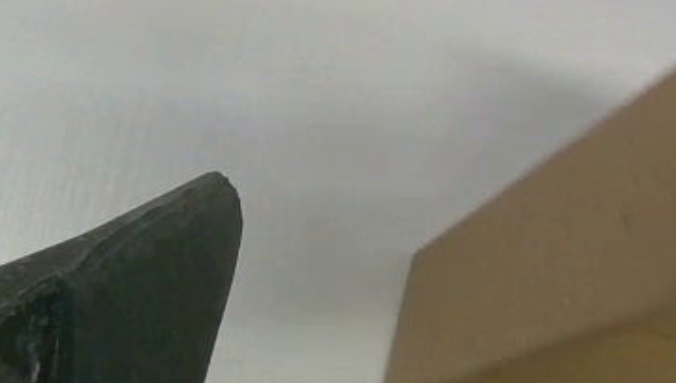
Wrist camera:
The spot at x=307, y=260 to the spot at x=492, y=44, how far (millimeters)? 139 mm
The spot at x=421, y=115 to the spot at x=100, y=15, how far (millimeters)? 133 mm
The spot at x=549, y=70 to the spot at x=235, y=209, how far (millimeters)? 264 mm
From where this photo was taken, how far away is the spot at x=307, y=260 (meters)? 0.320 m
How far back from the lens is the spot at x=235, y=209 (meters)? 0.156 m
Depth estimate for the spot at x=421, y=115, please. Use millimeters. 353 mm
